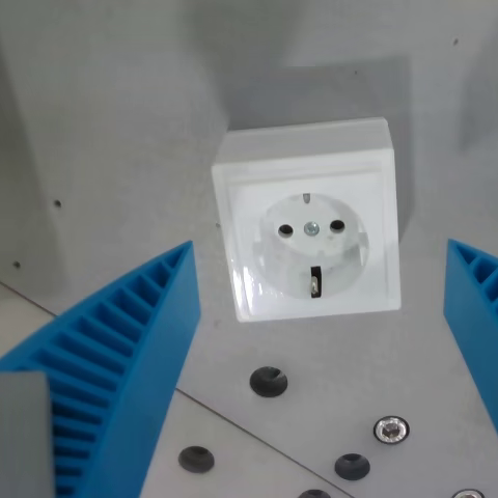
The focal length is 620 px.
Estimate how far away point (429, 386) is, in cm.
29.8
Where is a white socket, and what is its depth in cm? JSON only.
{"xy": [307, 192], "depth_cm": 21.0}
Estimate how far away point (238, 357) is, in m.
0.294
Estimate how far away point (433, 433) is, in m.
0.310
